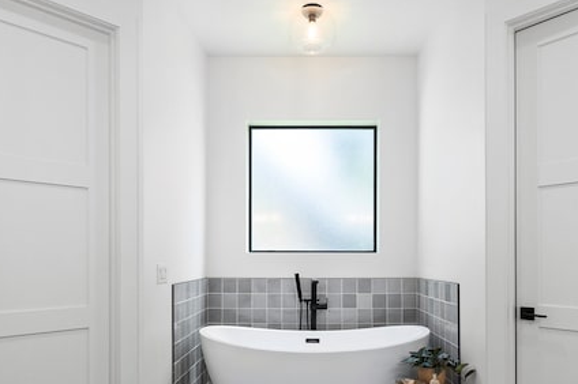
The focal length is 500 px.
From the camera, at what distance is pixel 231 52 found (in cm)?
380

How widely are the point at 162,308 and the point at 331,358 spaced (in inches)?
38.0

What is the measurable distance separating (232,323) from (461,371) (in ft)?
5.85

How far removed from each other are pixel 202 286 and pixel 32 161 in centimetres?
170

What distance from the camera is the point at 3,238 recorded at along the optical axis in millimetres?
2065

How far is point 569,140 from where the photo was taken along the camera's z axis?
2194 mm

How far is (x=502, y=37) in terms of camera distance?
238 cm

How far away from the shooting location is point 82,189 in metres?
2.32

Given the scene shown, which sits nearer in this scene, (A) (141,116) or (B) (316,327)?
(A) (141,116)

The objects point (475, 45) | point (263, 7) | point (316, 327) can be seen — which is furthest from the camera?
point (316, 327)

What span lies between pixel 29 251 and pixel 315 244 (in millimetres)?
2182

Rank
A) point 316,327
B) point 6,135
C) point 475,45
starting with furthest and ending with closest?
point 316,327 > point 475,45 > point 6,135

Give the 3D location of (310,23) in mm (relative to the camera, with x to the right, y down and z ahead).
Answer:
(134, -1039, 3143)

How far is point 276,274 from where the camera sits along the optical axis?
3.76 m

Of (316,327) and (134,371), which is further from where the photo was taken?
(316,327)

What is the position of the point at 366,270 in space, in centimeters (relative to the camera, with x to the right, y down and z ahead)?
(59, 60, 375)

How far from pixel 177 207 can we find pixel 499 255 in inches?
71.9

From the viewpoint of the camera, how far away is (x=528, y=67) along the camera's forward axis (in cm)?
235

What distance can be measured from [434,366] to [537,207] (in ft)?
3.34

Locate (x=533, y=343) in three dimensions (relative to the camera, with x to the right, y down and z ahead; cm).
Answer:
(114, 71, 226)

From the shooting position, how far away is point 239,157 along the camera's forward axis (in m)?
3.85

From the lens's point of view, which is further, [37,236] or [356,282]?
[356,282]

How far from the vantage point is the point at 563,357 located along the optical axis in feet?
7.05
